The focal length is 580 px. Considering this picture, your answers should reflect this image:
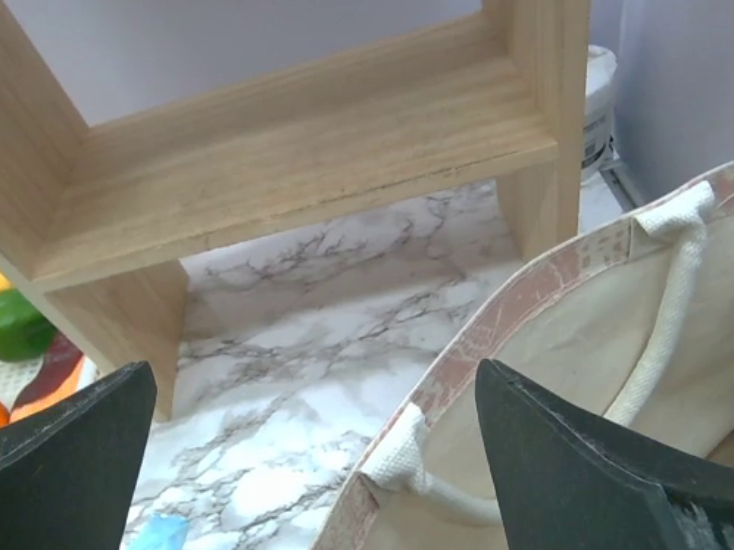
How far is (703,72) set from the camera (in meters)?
0.487

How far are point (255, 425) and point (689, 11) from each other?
0.510 m

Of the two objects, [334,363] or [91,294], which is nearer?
[91,294]

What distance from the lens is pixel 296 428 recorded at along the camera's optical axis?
518 millimetres

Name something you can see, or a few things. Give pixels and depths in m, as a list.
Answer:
- wooden shelf [302,134]: 0.438 m

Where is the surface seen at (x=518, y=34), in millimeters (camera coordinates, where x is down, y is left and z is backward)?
(-163, -102, -403)

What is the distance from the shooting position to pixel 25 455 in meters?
0.084

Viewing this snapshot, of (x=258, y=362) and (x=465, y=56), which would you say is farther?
(x=258, y=362)

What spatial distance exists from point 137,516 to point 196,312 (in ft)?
0.755

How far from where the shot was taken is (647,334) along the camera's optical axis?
29.9 centimetres

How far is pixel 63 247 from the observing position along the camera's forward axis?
0.414 meters

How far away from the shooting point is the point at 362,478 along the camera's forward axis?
0.210m

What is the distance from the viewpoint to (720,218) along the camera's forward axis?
279 mm

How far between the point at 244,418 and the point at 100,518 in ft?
1.446

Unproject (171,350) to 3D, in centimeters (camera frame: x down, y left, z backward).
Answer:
(8.0, 20.6, -59.3)

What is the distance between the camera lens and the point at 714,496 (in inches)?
2.41

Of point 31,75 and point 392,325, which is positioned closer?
point 31,75

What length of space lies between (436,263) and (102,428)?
51.7 centimetres
